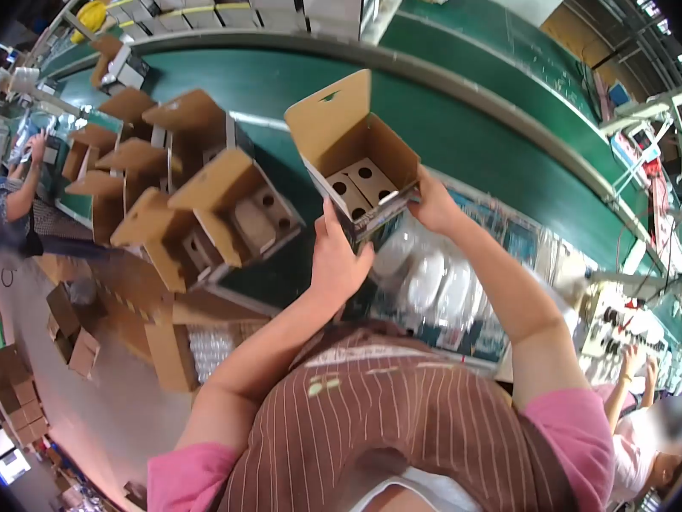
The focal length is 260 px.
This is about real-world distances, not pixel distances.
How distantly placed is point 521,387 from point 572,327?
0.60 metres

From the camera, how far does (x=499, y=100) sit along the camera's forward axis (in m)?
0.46

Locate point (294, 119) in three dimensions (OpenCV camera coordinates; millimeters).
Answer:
(-56, -163, 281)

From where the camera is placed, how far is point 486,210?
0.54 meters

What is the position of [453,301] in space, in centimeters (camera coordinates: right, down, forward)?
(20.3, 8.1, 44.0)

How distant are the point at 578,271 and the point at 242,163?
35.03 inches

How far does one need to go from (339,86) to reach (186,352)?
1.12 meters

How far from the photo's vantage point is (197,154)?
1.606 feet

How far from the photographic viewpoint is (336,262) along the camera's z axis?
0.37 meters

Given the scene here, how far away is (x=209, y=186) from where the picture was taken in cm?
33.4

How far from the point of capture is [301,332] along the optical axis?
0.35 metres

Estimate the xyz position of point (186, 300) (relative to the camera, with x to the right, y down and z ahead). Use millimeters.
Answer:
(-608, 172, 897)

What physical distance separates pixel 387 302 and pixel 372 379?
0.35 meters

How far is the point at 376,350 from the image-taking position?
296 mm

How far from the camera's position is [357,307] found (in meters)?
0.55

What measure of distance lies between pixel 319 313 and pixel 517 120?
2.027 feet

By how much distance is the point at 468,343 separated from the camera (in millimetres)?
553
